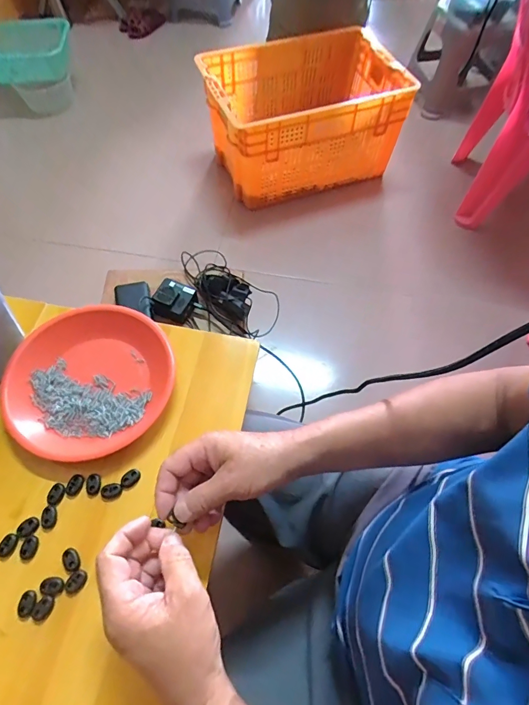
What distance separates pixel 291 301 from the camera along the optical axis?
1.268 metres

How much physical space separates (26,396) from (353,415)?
0.377m

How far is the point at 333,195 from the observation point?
4.545ft

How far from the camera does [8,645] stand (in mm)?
365

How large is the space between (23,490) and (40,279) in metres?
1.069

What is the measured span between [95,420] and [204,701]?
0.292 m

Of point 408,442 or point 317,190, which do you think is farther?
point 317,190

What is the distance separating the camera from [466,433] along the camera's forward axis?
0.379 meters

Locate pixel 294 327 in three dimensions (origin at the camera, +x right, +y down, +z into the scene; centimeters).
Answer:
(10.4, -8.8, 135.5)

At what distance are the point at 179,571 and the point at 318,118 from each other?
3.865 ft

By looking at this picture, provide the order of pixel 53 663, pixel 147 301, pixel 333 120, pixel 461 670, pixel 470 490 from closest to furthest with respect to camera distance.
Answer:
1. pixel 461 670
2. pixel 470 490
3. pixel 53 663
4. pixel 147 301
5. pixel 333 120

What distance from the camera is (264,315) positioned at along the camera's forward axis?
37.82 inches

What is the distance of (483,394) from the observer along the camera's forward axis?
37.2 cm

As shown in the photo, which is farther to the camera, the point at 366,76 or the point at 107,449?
the point at 366,76

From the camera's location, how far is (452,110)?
1.914 meters

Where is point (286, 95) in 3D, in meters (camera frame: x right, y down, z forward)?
(0.080, -0.941, 1.440)

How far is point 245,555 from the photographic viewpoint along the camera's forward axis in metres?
0.820

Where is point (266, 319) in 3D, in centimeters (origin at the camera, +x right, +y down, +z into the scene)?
(0.6, -8.1, 97.0)

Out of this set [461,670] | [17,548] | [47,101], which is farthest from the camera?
[47,101]

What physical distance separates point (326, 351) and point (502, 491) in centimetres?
119.6

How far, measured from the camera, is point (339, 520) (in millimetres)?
497

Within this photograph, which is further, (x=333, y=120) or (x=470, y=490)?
(x=333, y=120)

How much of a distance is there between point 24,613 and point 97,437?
0.172 metres
